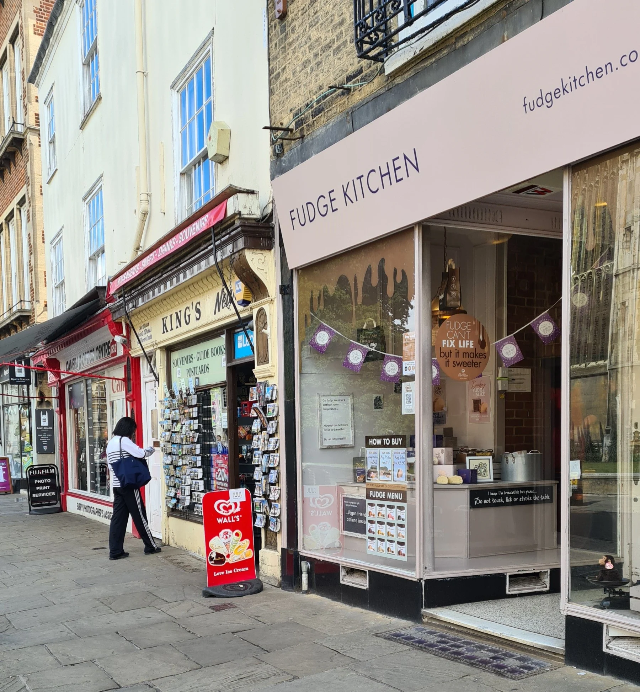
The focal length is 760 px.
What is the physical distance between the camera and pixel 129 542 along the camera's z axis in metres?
11.3

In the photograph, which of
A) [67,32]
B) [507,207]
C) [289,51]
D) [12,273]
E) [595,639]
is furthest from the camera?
[12,273]

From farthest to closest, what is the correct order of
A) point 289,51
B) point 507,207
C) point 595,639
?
point 289,51
point 507,207
point 595,639

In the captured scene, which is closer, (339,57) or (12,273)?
(339,57)

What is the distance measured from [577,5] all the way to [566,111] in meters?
0.57

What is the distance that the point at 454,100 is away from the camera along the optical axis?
5367 mm

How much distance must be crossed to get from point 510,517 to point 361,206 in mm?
2954

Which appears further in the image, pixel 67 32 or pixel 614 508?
pixel 67 32

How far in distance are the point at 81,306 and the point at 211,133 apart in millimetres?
5962

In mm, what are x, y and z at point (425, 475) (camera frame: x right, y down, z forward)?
(849, 1044, 6168)

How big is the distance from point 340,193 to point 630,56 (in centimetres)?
306

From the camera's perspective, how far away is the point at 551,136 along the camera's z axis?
4672 mm

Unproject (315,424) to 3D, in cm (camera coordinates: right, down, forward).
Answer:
(-4, 77, 750)

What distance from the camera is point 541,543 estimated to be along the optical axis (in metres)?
6.50

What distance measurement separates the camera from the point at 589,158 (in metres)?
4.55

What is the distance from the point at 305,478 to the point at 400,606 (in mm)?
1755

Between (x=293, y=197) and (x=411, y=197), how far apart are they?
1.63m

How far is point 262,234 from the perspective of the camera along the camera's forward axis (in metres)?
7.76

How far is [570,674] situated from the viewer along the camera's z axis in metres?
4.48

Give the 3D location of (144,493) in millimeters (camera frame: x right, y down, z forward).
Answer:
(-2713, 2274, 11781)

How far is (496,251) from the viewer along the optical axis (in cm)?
683

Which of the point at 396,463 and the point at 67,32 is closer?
the point at 396,463

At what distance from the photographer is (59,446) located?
16938mm
